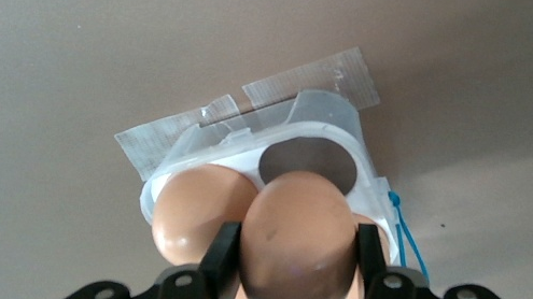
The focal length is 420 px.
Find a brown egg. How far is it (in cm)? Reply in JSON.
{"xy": [205, 196], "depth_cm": 15.8}
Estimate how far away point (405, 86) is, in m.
0.190
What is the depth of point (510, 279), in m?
0.250
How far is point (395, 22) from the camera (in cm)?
17.5
